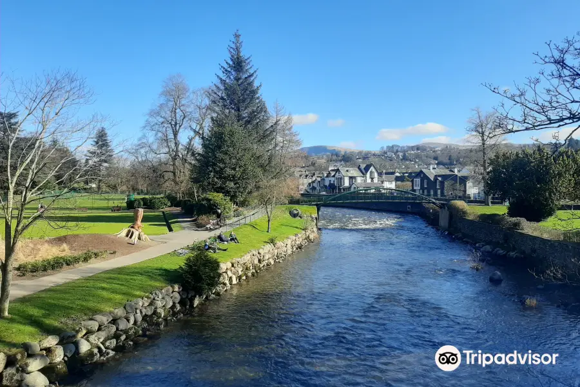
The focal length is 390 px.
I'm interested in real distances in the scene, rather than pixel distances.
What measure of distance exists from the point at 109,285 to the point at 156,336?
3.19 meters

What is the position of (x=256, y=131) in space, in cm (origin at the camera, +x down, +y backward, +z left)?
(-733, -4597, 403)

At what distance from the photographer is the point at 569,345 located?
12.4 meters

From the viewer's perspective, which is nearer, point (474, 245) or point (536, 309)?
point (536, 309)

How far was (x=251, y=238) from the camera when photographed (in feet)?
88.1

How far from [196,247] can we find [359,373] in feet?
42.0

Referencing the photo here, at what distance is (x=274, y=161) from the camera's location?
45344 mm

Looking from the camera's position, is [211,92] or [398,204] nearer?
[211,92]

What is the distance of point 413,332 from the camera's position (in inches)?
535

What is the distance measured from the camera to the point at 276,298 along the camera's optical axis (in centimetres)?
1762

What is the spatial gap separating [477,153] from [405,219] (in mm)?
13242

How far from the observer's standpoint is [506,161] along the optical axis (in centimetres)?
3550

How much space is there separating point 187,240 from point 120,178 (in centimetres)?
1068

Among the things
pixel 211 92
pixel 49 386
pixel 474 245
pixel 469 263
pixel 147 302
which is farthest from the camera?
pixel 211 92

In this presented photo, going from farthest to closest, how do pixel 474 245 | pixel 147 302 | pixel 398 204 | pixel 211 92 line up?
pixel 398 204
pixel 211 92
pixel 474 245
pixel 147 302

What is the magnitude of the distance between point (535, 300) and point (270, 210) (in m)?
22.3

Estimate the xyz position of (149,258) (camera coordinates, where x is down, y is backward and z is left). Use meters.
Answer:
(3.26, -19.42, 7.09)

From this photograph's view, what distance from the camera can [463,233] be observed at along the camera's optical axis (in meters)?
38.8

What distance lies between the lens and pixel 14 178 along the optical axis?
1026 centimetres

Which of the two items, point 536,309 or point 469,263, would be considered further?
point 469,263

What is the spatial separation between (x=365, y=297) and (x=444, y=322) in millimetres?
3938

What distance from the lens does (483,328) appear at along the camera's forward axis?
13953mm

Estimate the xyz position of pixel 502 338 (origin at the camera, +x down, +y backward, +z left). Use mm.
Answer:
(4893, -13055, -7204)
